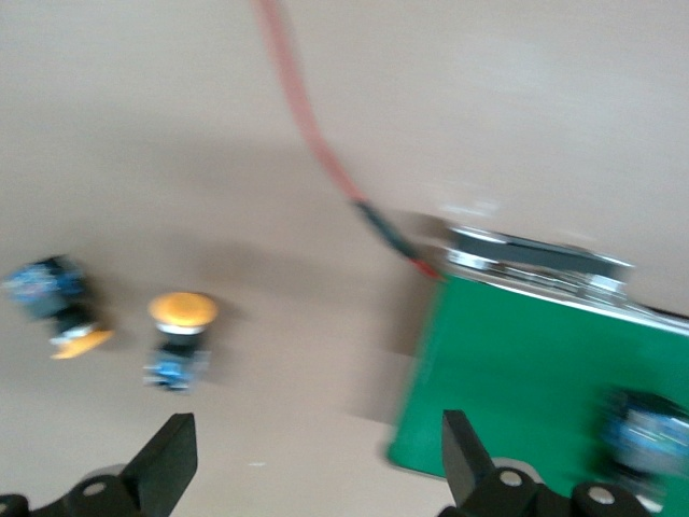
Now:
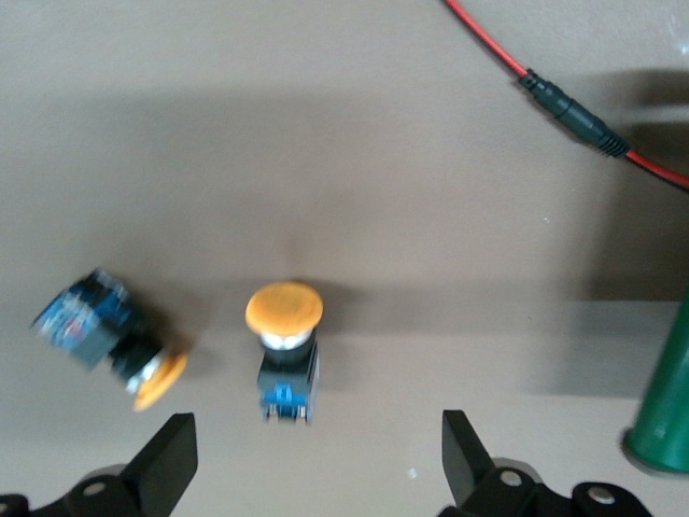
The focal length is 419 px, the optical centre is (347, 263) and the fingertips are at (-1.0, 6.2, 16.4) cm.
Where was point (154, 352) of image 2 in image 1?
[87, 322]
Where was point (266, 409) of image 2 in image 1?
[159, 379]
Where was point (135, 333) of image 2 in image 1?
[79, 305]
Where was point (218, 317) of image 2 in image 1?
[140, 307]
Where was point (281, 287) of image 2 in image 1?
[188, 295]
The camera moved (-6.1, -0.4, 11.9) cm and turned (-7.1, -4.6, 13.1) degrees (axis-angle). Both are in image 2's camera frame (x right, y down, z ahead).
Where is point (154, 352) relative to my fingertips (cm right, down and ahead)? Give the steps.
Same point in image 1: (87, 322)
Lens distortion: small
Without the rotation = (87, 322) rotated by (7.1, 4.6, -13.1) degrees = (148, 319)
Parallax in y = 319 - 352 = -33 px
Pixels from centre = 319 - 263 = 56 px
Depth = (focal length * move down - pixels from centre * move ahead) / parallax = (419 * (-0.4) - 56 * 11.9) / (-33) = (-167.6 - 666.4) / (-33) = -834 / (-33) = 25.3 cm
Right of the camera = (x - centre x) * depth / focal length = (154 - 347) * 25.3 / 419 = -11.7 cm
Down from the camera = (y - centre y) * depth / focal length = (352 - 263) * 25.3 / 419 = 5.4 cm
From the fingertips = (right, down, depth) - fingertips = (-11.7, 5.4, 25.3) - (-1.0, 6.2, 16.4) = (-10.7, -0.8, 8.9) cm
Between the fingers? no
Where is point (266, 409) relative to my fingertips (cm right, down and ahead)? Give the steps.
Same point in image 1: (159, 379)
Lens distortion: small
Without the rotation = (159, 379) rotated by (7.1, 4.6, -13.1) degrees = (226, 356)
Parallax in y = 356 - 409 = -53 px
Pixels from centre = 356 - 263 = 93 px
Depth = (focal length * move down - pixels from centre * move ahead) / parallax = (419 * (-0.4) - 93 * 11.9) / (-53) = (-167.6 - 1106.7) / (-53) = -1274.3 / (-53) = 24.0 cm
Right of the camera = (x - centre x) * depth / focal length = (266 - 347) * 24.0 / 419 = -4.6 cm
Down from the camera = (y - centre y) * depth / focal length = (409 - 263) * 24.0 / 419 = 8.4 cm
From the fingertips = (right, down, depth) - fingertips = (-4.6, 8.4, 24.0) - (-1.0, 6.2, 16.4) = (-3.6, 2.2, 7.6) cm
Between the fingers? no
